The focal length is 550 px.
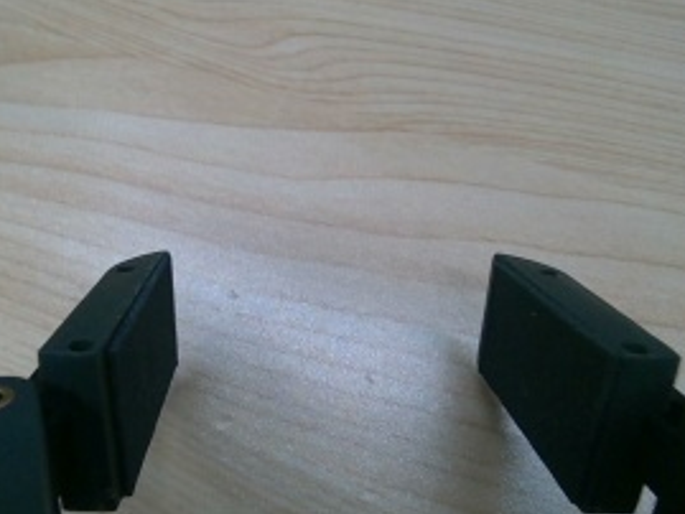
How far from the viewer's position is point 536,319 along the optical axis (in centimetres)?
8.5

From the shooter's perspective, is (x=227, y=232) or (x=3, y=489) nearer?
(x=3, y=489)

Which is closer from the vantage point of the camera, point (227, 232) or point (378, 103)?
point (227, 232)

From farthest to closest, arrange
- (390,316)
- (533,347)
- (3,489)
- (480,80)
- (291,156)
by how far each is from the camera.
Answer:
(480,80)
(291,156)
(390,316)
(533,347)
(3,489)

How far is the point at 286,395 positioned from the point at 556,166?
9.1cm

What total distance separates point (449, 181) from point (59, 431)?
0.350 ft

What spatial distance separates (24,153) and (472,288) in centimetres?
11.7

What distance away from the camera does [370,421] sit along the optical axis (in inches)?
4.26

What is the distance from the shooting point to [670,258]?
136 mm

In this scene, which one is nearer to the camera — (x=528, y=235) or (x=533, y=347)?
(x=533, y=347)

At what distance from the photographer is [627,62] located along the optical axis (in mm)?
172

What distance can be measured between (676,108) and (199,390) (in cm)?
14.8

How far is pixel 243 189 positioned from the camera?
0.445ft

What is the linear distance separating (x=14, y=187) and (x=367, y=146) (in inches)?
3.56

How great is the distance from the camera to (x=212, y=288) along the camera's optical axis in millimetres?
121

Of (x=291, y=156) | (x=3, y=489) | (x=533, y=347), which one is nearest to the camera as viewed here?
(x=3, y=489)

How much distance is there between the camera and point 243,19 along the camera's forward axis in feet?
0.561

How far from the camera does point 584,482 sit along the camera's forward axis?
75mm

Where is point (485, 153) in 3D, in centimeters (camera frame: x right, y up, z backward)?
(3.6, 2.7, -14.8)

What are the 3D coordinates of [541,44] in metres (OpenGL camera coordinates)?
(0.058, 0.063, -0.173)

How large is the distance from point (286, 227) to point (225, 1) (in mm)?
90

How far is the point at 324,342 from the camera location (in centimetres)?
11.6

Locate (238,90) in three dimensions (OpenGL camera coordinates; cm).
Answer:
(-2.9, 4.7, -15.4)
